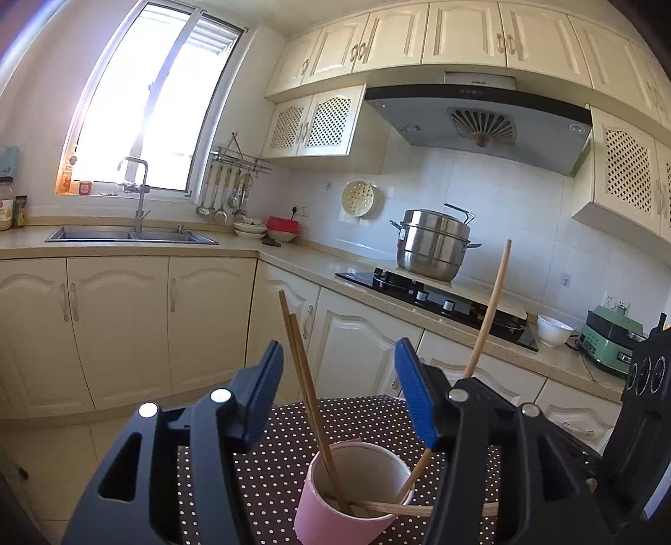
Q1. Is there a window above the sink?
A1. Yes, there is.

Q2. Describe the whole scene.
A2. A kitchen with cream cabinets has a sink under a bright window and a steel pot on a black hob beneath a range hood. In front, a pink cup holding wooden sticks sits on a dark polka-dot cloth. Black gripper arms with blue tips reach in from the bottom.

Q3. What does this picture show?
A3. It shows a robot's two-fingered gripper at a pink cup of wooden sticks in a cream-coloured kitchen.

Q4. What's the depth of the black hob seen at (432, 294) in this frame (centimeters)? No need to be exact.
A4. 89 centimeters

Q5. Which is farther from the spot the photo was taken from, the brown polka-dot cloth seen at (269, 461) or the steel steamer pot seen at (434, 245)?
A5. The steel steamer pot

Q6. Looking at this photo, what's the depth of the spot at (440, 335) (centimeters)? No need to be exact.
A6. 69 centimeters

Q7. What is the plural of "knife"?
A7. Knives.

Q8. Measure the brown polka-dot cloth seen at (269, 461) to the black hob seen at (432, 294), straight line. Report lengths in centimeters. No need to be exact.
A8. 79 centimeters

